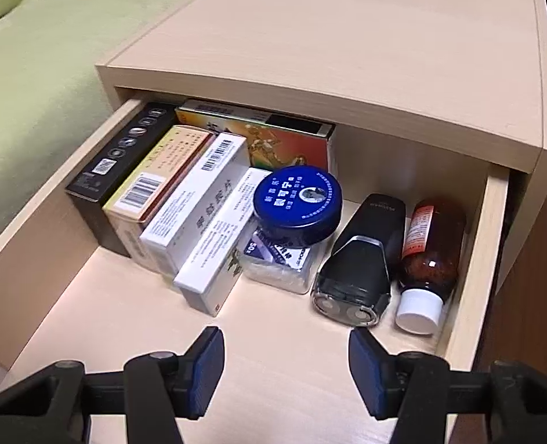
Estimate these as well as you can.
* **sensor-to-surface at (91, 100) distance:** 553 millimeters.
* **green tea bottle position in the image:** Green tea bottle not visible.
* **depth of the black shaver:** 304 millimeters.
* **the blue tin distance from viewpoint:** 319 millimeters.
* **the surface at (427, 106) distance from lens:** 270 millimeters.
